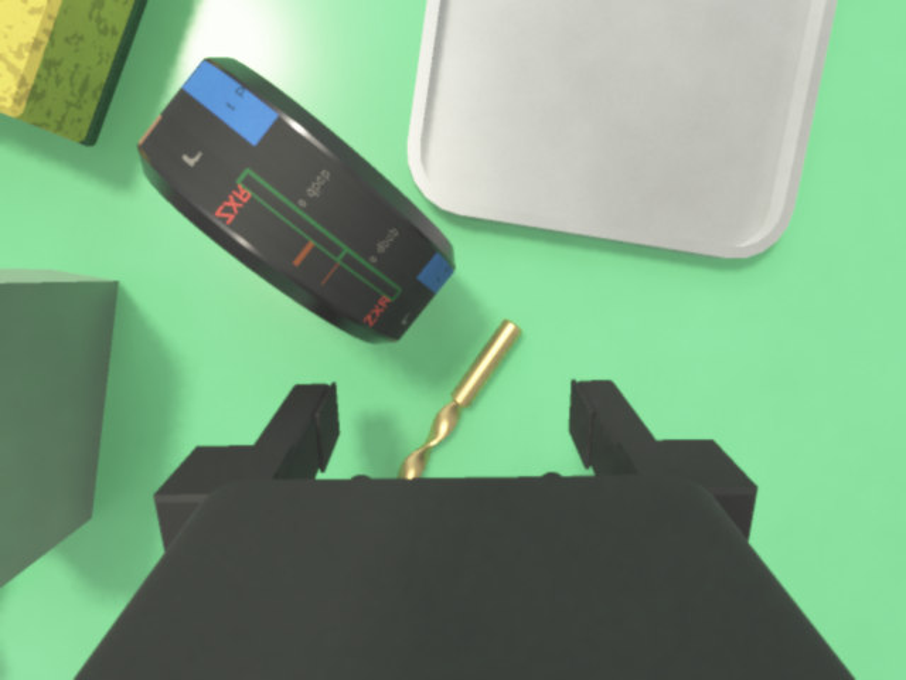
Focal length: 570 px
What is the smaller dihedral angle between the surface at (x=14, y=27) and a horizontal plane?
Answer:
approximately 0°
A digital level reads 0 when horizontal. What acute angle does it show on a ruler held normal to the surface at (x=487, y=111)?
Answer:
approximately 90°
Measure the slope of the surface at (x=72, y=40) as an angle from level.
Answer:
approximately 90°
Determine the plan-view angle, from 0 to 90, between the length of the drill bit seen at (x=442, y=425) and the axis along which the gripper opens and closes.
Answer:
approximately 54°
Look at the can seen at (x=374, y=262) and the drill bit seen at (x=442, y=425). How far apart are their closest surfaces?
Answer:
approximately 1.4 in
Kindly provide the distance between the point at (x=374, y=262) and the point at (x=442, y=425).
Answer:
approximately 3.7 in
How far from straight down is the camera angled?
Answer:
approximately 8°
